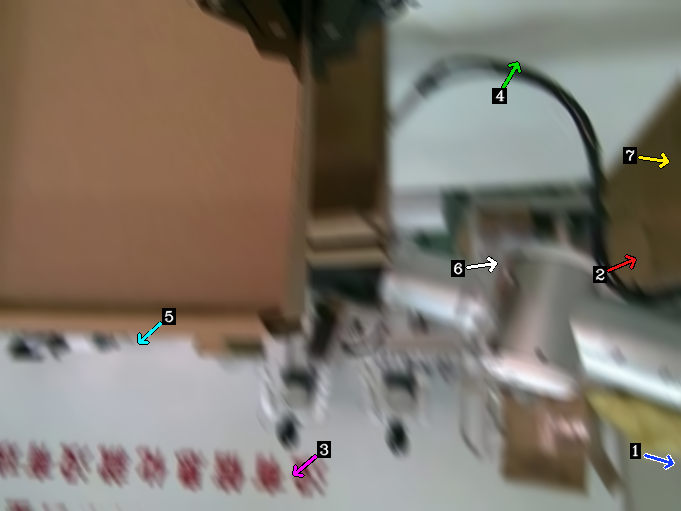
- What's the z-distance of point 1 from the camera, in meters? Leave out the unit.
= 3.30
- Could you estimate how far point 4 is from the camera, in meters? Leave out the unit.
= 0.53
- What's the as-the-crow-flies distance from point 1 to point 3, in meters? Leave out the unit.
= 2.77
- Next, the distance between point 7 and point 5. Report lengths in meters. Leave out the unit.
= 4.32
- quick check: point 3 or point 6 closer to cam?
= point 6
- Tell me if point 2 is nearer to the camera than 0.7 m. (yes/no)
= No
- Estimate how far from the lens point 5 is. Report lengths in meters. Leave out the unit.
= 4.55
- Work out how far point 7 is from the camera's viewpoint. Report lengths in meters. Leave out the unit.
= 1.43
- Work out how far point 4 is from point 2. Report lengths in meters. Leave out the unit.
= 1.13
